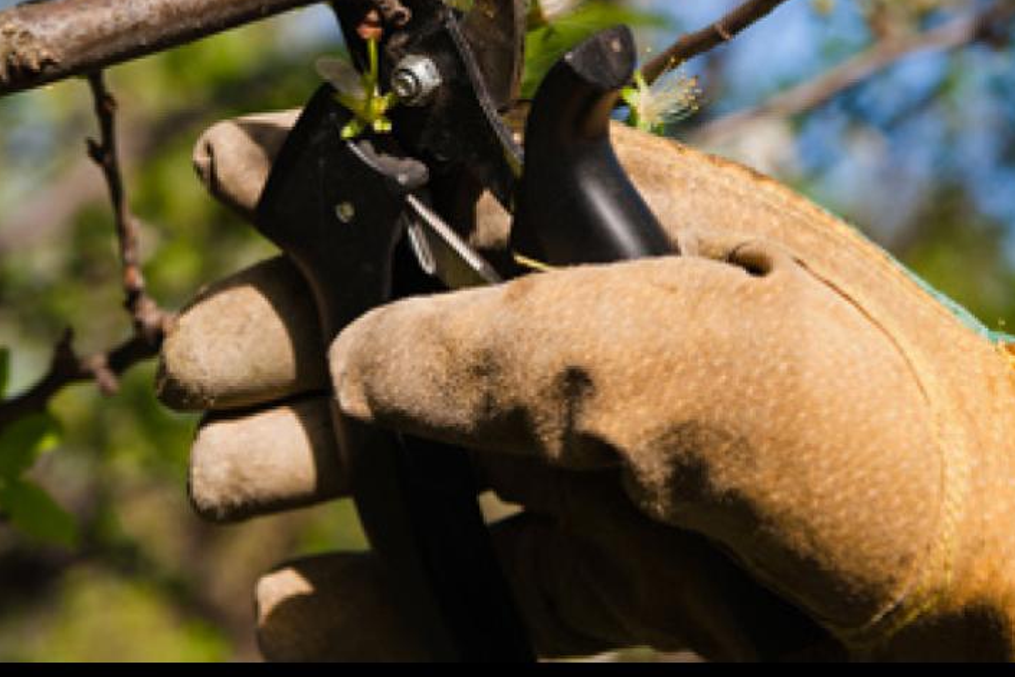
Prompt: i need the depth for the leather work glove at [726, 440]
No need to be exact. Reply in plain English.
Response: I'd say 418 millimeters.

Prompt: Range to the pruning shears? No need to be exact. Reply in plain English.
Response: About 471 millimeters from the camera.

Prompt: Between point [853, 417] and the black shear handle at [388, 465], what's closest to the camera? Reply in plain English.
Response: Point [853, 417] is closer.

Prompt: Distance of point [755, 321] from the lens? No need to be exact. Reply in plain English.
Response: Approximately 420 millimeters.

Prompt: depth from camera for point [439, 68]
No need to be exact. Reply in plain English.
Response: Approximately 460 millimeters.

